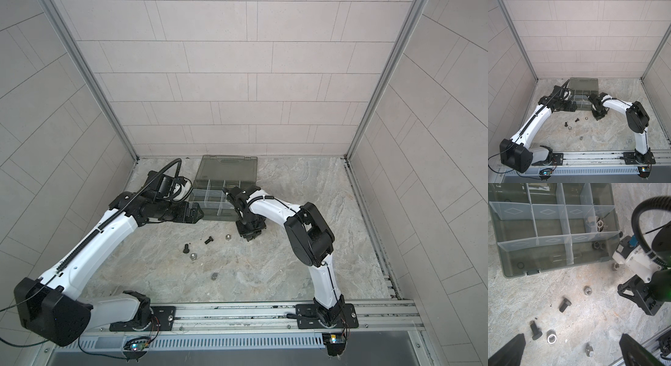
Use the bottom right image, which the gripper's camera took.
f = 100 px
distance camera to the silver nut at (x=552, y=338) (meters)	0.27
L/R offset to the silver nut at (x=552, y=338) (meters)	0.05 to the left
